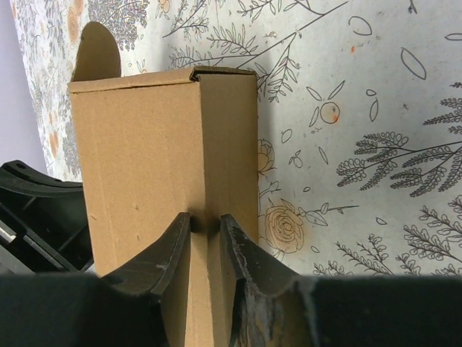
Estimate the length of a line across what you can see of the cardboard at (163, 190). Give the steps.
Actual span ≈ 10.1 cm
Edge pixels: (84, 190), (257, 190)
Apparent span = 257 - 84 = 173 px
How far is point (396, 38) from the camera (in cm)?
11.0
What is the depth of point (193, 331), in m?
0.16
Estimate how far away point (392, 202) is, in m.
0.12
